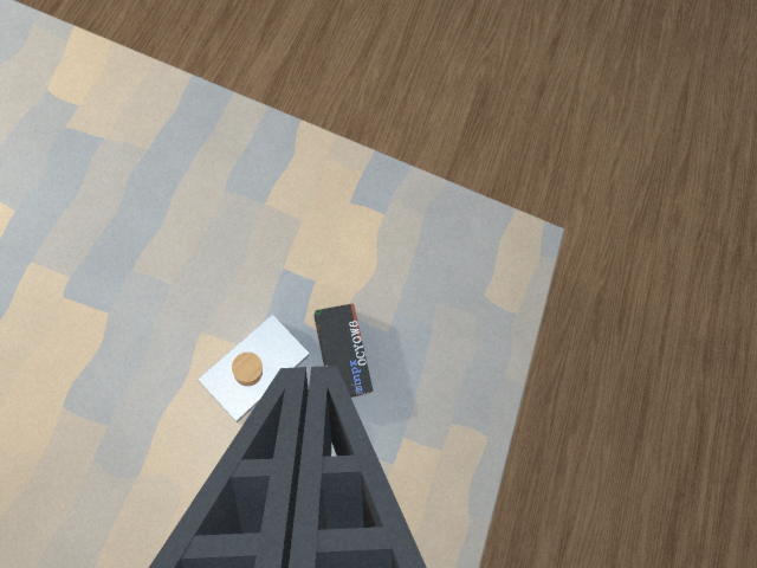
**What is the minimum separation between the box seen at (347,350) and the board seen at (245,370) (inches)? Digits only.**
0.4

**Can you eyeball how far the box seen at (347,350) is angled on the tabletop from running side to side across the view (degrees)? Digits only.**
77

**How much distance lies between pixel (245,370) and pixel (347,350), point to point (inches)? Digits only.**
3.2

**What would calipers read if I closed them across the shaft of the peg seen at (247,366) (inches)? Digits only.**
0.8

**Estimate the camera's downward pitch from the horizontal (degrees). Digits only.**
70

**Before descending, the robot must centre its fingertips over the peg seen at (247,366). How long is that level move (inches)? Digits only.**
2.1

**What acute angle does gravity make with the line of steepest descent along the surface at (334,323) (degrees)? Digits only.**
90

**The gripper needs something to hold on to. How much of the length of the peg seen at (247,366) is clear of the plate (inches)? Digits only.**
1.1

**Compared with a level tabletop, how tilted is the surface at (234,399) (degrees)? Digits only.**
0

